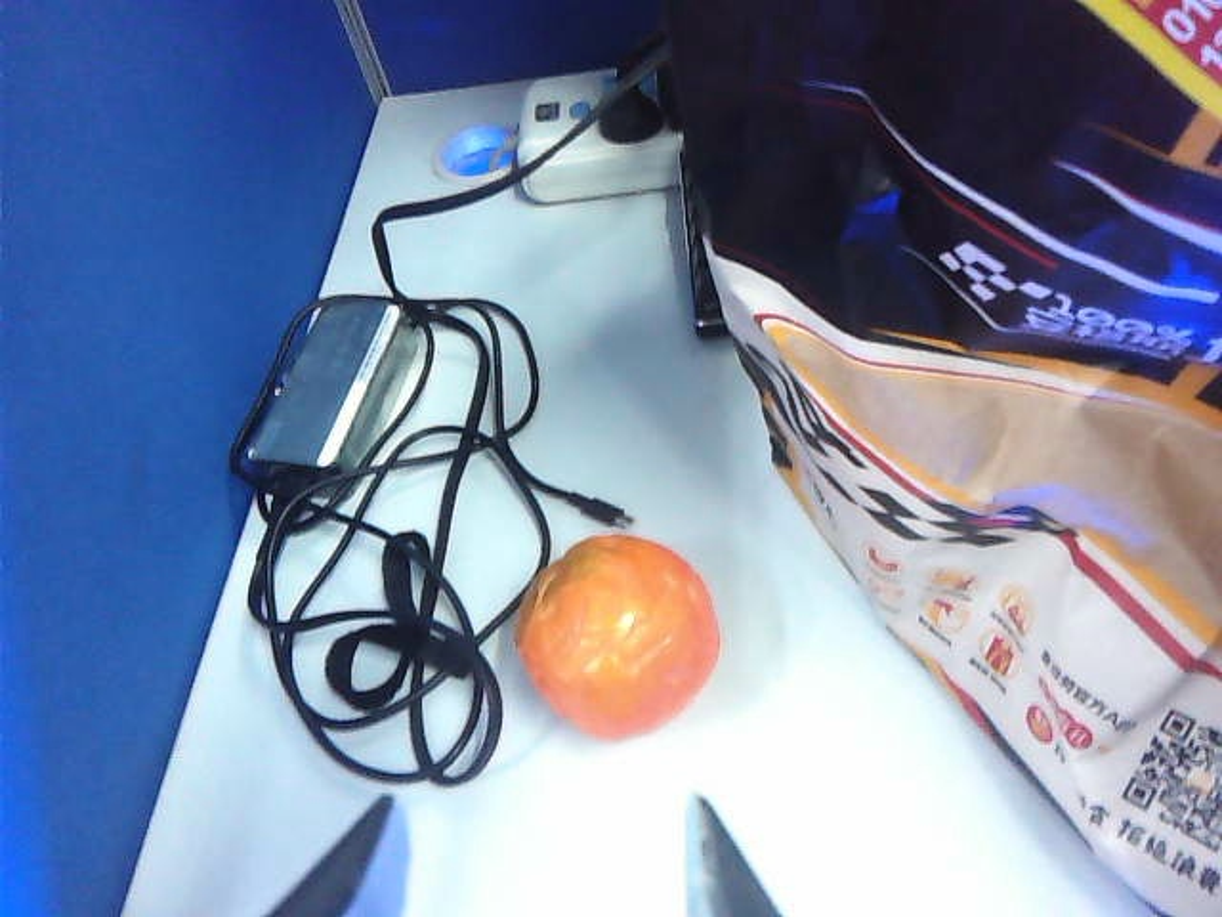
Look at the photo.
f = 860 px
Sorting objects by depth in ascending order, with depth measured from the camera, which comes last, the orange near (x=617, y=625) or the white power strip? the white power strip
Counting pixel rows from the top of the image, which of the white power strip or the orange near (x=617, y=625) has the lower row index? the white power strip
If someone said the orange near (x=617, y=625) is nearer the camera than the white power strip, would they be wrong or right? right
